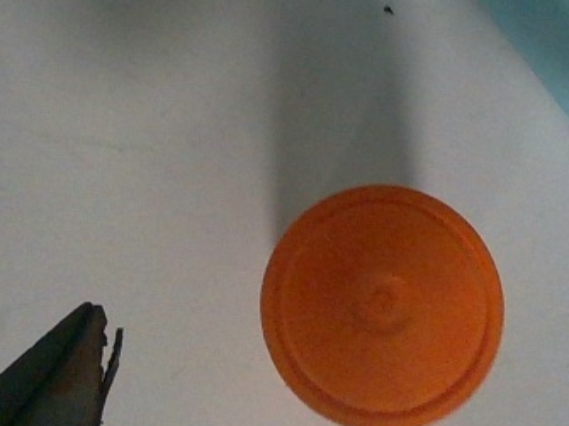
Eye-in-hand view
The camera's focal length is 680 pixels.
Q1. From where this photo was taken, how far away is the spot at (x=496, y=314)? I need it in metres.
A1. 0.122 m

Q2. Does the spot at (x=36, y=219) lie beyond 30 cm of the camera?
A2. nope

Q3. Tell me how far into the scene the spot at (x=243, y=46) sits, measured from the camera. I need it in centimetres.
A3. 20.9 cm

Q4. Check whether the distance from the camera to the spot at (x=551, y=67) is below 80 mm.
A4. nope

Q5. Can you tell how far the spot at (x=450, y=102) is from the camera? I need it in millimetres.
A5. 210 mm

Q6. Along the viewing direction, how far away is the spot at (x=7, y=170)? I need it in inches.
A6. 8.1 in

